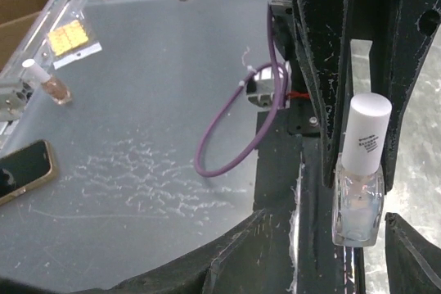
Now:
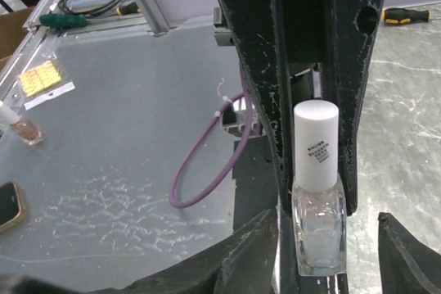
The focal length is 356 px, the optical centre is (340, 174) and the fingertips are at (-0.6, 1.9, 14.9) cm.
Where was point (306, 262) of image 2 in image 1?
[340, 231]
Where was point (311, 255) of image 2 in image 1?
[345, 226]
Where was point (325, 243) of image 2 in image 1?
[359, 219]
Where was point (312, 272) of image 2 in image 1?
[342, 242]
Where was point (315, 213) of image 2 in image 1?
[355, 194]
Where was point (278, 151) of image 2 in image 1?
[328, 133]
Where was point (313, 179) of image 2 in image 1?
[358, 165]
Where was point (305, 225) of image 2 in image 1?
[344, 202]
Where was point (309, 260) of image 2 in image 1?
[343, 231]
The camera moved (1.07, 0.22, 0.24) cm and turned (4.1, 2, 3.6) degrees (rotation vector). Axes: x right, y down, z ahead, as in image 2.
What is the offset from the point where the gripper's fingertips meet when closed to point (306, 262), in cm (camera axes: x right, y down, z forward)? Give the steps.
In image 1: (340, 231)
Lens distortion: small
Without the rotation = (340, 231) rotated by (-4.1, -2, -3.6) degrees = (332, 258)
Disparity in x = 332 - 306 = 26 px
Pixels from centre = 332 - 340 = -8 px
Depth = (focal length * move right - pixels from centre * move ahead) / disparity = (356 * 1.07 - (-8) * 0.24) / 26 = (380.92 - (-1.92)) / 26 = 382.84 / 26 = 14.7 cm
Right of the camera = (x - centre x) * depth / focal length = (306 - 340) * 14.7 / 356 = -1.4 cm
Down from the camera = (y - centre y) * depth / focal length = (262 - 174) * 14.7 / 356 = 3.6 cm
Offset = (right, down, depth) - fingertips = (-1.4, 3.6, 14.7) - (-0.6, 1.9, 14.9) = (-0.8, 1.7, -0.2) cm
Between the fingers? yes
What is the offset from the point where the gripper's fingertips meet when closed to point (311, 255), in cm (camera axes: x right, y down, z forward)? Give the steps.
In image 1: (345, 226)
Lens distortion: small
Without the rotation = (345, 226) rotated by (-4.1, -2, -3.6) degrees = (337, 252)
Disparity in x = 337 - 311 = 26 px
Pixels from centre = 337 - 340 = -3 px
Depth = (focal length * move right - pixels from centre * move ahead) / disparity = (356 * 1.07 - (-3) * 0.24) / 26 = (380.92 - (-0.72)) / 26 = 381.64 / 26 = 14.7 cm
Right of the camera = (x - centre x) * depth / focal length = (311 - 340) * 14.7 / 356 = -1.2 cm
Down from the camera = (y - centre y) * depth / focal length = (255 - 174) * 14.7 / 356 = 3.3 cm
Offset = (right, down, depth) - fingertips = (-1.2, 3.3, 14.7) - (-0.6, 1.9, 14.9) = (-0.6, 1.4, -0.2) cm
Between the fingers? yes
